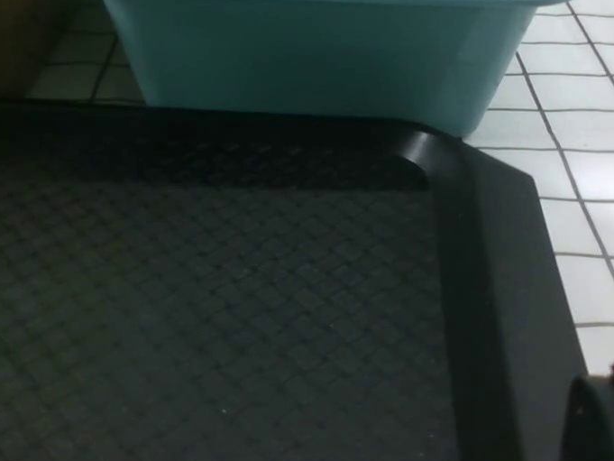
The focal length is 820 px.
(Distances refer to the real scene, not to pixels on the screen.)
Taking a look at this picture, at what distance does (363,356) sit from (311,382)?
2.3 cm

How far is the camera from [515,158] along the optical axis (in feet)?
1.34

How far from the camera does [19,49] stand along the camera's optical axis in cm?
40.8

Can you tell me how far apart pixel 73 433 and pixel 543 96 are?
1.024 ft

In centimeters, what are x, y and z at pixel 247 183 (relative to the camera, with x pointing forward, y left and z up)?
(37.9, 2.8, 2.2)

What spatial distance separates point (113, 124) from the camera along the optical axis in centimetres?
39.9

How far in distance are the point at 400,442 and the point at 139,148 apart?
0.660ft

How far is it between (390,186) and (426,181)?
18mm

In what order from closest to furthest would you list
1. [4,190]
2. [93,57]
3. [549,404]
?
1. [549,404]
2. [4,190]
3. [93,57]

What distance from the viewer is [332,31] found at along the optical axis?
36.0 centimetres

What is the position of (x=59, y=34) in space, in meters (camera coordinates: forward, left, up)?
(0.475, 0.142, 0.113)

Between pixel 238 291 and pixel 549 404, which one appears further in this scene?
pixel 238 291

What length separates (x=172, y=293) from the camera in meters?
0.32

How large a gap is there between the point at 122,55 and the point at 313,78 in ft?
0.47

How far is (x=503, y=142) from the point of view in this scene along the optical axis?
0.42m

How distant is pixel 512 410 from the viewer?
0.838ft

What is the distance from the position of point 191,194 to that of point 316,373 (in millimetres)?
117

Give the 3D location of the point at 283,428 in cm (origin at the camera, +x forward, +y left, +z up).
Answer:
(27.5, 0.8, -6.6)

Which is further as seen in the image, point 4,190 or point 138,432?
point 4,190

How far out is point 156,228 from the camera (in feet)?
1.16

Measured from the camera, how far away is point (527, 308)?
286 millimetres

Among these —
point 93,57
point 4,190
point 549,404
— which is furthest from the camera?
point 93,57

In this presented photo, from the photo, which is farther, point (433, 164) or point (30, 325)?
point (433, 164)
